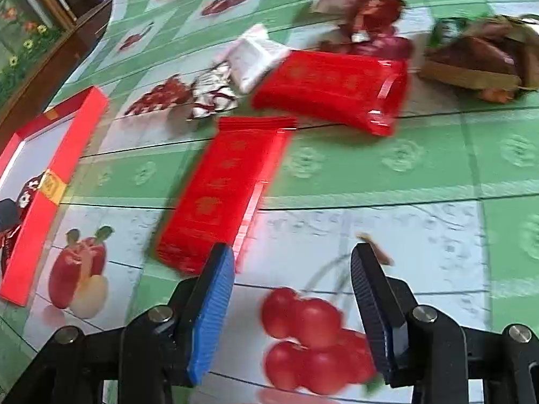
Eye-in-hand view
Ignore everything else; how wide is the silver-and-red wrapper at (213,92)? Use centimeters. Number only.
3.2
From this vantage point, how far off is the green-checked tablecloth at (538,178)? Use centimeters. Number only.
13.6
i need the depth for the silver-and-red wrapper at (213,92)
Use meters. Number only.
0.246
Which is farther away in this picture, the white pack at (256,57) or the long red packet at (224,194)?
white pack
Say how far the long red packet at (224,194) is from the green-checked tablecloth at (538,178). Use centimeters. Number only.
17.2
